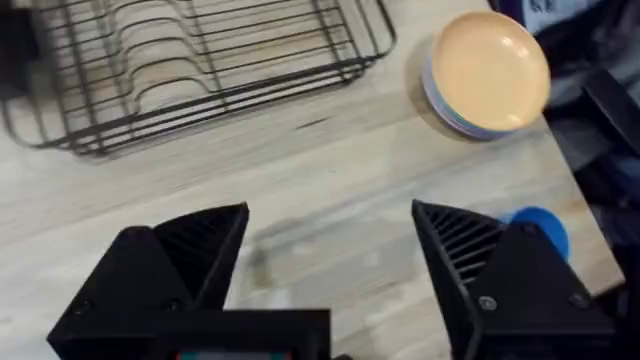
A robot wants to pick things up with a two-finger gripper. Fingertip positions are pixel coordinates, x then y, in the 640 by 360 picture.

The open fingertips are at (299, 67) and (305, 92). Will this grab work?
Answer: Yes

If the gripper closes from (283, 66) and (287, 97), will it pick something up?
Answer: Yes

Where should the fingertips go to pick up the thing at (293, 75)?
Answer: [[292, 67], [302, 96]]

